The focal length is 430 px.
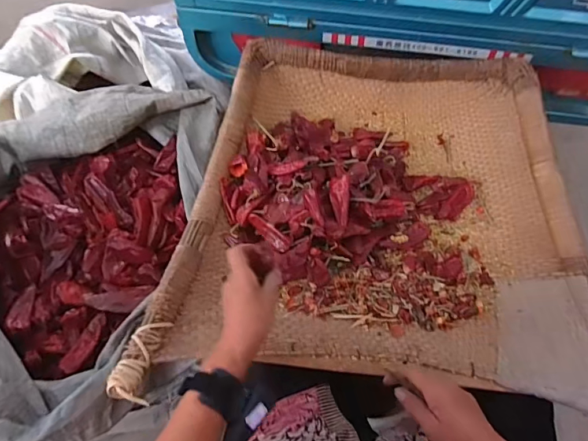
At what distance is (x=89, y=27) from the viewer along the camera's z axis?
4.134 feet

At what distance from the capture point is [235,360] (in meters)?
0.46

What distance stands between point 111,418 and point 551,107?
1127mm

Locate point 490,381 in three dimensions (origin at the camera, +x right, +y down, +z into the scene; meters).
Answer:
(0.261, 0.213, 0.562)

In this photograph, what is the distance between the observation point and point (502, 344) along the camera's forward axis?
23.64 inches

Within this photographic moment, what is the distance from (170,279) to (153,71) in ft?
2.77

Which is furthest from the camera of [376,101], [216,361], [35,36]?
[35,36]

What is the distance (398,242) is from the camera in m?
0.71

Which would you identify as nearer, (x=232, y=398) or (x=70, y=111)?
(x=232, y=398)

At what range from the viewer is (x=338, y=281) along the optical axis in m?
0.66

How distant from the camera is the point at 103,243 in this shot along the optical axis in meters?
0.70

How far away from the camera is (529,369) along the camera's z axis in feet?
1.86

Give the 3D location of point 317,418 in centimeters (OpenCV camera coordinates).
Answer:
(3.0, 25.1, 54.3)

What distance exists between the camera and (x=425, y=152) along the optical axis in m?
0.86

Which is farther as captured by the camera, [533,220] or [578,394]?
[533,220]

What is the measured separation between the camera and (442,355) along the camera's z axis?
587mm

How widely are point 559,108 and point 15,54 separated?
1.47 meters

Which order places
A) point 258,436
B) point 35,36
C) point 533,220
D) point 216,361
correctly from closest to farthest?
point 216,361 < point 258,436 < point 533,220 < point 35,36

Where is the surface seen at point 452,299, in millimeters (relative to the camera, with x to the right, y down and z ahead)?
(243, 121, 646)

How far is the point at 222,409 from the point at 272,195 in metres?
0.36

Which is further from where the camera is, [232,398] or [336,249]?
[336,249]

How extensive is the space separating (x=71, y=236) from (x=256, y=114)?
1.263 ft

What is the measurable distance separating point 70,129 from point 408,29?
2.232 ft
